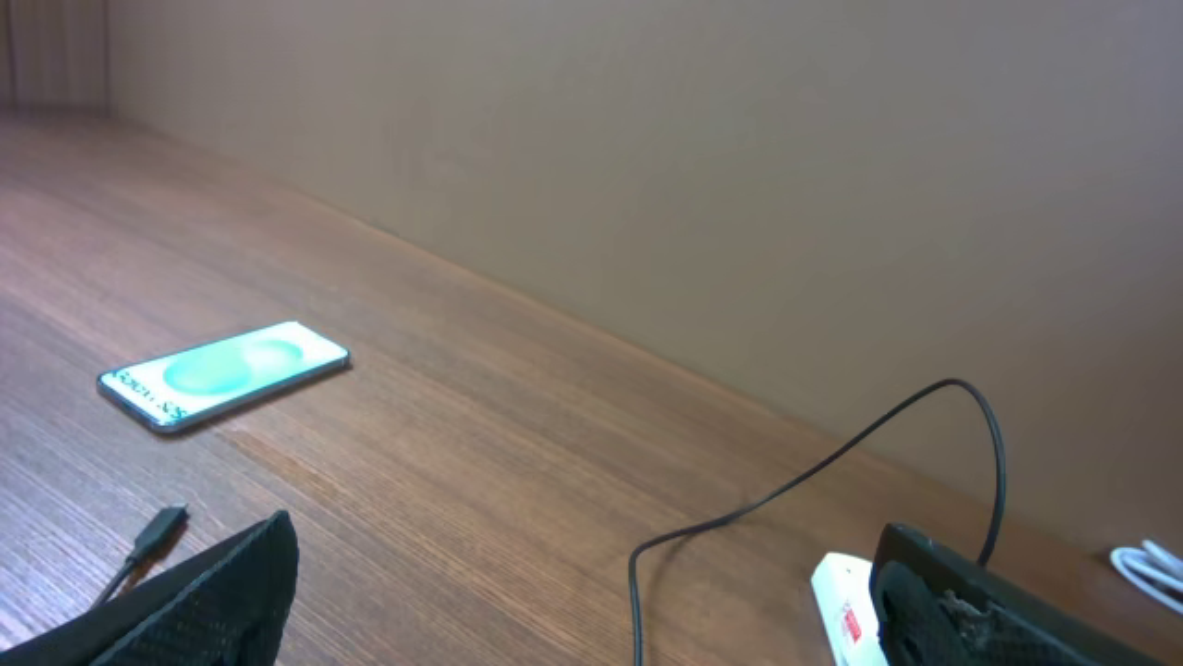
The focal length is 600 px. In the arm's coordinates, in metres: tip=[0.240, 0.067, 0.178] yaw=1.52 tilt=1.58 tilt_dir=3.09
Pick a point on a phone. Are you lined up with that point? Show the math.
Phone: at (182, 387)
Spot straight below the gripper: below the image
Error right in the image ≈ -0.210 m
Error up in the image ≈ 0.252 m
Image right, in the arm's axes = (cos(yaw), sin(yaw)) = (cos(1.52), sin(1.52)) = (0.051, 0.999)
Image up, in the arm's axes = (-sin(yaw), cos(yaw)) = (-0.999, 0.051)
Move = error right · image right + error up · image up = -0.210 · (0.051, 0.999) + 0.252 · (-0.999, 0.051) = (-0.262, -0.197) m
Goal = tip + move = (0.240, 0.067) + (-0.262, -0.197) = (-0.022, -0.130) m
Length of the move = √((-0.262)² + (-0.197)²) = 0.328 m
Lined up (within 0.02 m)? 0.328 ≥ 0.02, so no
